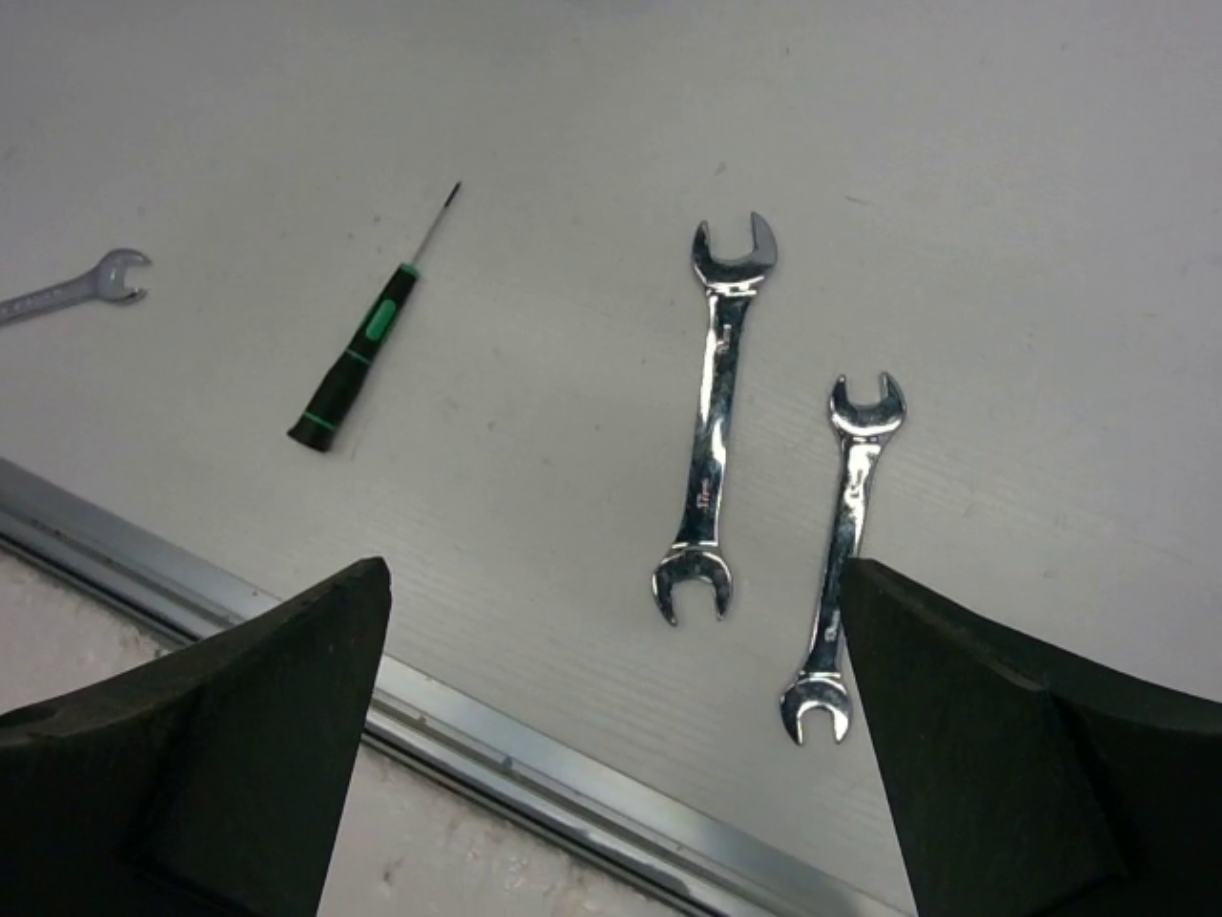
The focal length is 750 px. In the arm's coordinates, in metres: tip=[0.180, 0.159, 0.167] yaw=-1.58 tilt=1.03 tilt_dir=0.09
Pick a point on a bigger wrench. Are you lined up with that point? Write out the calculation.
Bigger wrench: at (713, 421)
Spot straight below the gripper: (684, 591)
Gap right in the picture ≈ 0.015 m
Gap up in the picture ≈ 0.073 m
Picture right, in the arm's axes = (cos(yaw), sin(yaw)) = (cos(-1.58), sin(-1.58)) = (-0.009, -1.000)
Picture up, in the arm's axes = (-sin(yaw), cos(yaw)) = (1.000, -0.009)
Move = gap right × picture right + gap up × picture up = 0.015 × (-0.009, -1.000) + 0.073 × (1.000, -0.009) = (0.073, -0.016) m
Goal = tip + move = (0.180, 0.159) + (0.073, -0.016) = (0.253, 0.143) m
Length of the move = √(0.073² + (-0.016)²) = 0.075 m
Lined up (within 0.02 m)? 0.075 ≥ 0.02, so no
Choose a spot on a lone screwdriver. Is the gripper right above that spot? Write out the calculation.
Lone screwdriver: at (363, 363)
Spot straight below the gripper: (684, 591)
Gap right in the picture ≈ -0.146 m
Gap up in the picture ≈ 0.107 m
Picture right, in the arm's axes = (cos(yaw), sin(yaw)) = (cos(-1.58), sin(-1.58)) = (-0.009, -1.000)
Picture up, in the arm's axes = (-sin(yaw), cos(yaw)) = (1.000, -0.009)
Move = gap right × picture right + gap up × picture up = -0.146 × (-0.009, -1.000) + 0.107 × (1.000, -0.009) = (0.108, 0.145) m
Goal = tip + move = (0.180, 0.159) + (0.108, 0.145) = (0.288, 0.304) m
Length of the move = √(0.108² + 0.145²) = 0.181 m
Lined up (within 0.02 m)? 0.181 ≥ 0.02, so no
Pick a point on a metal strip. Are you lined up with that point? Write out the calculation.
Metal strip: at (497, 736)
Spot straight below the gripper: (684, 591)
Gap right in the picture ≈ -0.083 m
Gap up in the picture ≈ -0.062 m
Picture right, in the arm's axes = (cos(yaw), sin(yaw)) = (cos(-1.58), sin(-1.58)) = (-0.009, -1.000)
Picture up, in the arm's axes = (-sin(yaw), cos(yaw)) = (1.000, -0.009)
Move = gap right × picture right + gap up × picture up = -0.083 × (-0.009, -1.000) + (-0.062) × (1.000, -0.009) = (-0.061, 0.084) m
Goal = tip + move = (0.180, 0.159) + (-0.061, 0.084) = (0.119, 0.243) m
Length of the move = √((-0.061)² + 0.084²) = 0.104 m
Lined up (within 0.02 m)? 0.104 ≥ 0.02, so no
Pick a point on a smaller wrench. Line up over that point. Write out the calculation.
Smaller wrench: at (842, 537)
Spot straight below the gripper: (684, 591)
Gap right in the picture ≈ 0.067 m
Gap up in the picture ≈ 0.021 m
Picture right, in the arm's axes = (cos(yaw), sin(yaw)) = (cos(-1.58), sin(-1.58)) = (-0.009, -1.000)
Picture up, in the arm's axes = (-sin(yaw), cos(yaw)) = (1.000, -0.009)
Move = gap right × picture right + gap up × picture up = 0.067 × (-0.009, -1.000) + 0.021 × (1.000, -0.009) = (0.020, -0.067) m
Goal = tip + move = (0.180, 0.159) + (0.020, -0.067) = (0.200, 0.092) m
Length of the move = √(0.020² + (-0.067)²) = 0.070 m
Lined up before the move (within 0.02 m)? 0.070 ≥ 0.02, so no
